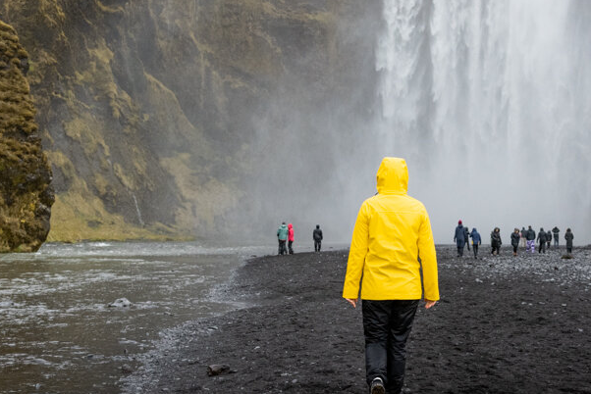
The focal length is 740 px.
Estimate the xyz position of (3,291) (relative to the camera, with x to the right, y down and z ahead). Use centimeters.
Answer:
(-698, 222, 1887)

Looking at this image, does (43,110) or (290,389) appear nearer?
(290,389)

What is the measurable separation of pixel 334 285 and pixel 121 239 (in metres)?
48.6

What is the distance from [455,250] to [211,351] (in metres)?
33.6

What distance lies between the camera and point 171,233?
73366mm

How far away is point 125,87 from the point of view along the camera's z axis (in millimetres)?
77755

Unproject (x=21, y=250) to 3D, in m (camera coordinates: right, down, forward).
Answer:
(-15.03, 2.83, 42.95)

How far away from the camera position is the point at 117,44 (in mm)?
78316

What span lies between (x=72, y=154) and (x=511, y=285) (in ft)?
185

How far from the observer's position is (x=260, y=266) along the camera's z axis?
98.6ft

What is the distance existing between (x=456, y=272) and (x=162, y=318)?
1149cm

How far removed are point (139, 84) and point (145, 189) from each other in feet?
40.4

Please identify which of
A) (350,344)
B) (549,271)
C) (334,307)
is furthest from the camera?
(549,271)

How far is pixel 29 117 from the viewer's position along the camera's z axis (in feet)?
147

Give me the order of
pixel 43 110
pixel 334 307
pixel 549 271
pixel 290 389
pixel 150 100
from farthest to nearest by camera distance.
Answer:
pixel 150 100, pixel 43 110, pixel 549 271, pixel 334 307, pixel 290 389

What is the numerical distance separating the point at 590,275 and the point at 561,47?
60237 mm

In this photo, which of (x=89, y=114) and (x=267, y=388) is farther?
(x=89, y=114)

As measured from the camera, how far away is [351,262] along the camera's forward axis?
648 cm

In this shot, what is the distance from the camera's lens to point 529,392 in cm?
700

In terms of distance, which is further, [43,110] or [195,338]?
[43,110]

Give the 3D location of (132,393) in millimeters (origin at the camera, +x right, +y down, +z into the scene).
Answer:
(-1630, 1974, 7895)

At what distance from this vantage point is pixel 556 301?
1391cm

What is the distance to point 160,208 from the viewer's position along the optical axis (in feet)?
246
